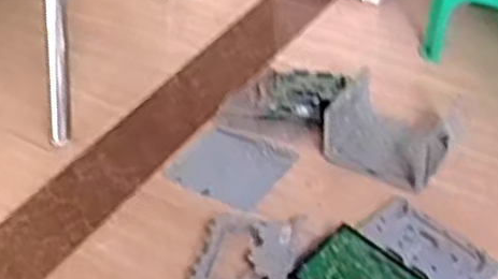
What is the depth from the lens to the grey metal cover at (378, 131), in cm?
122.0
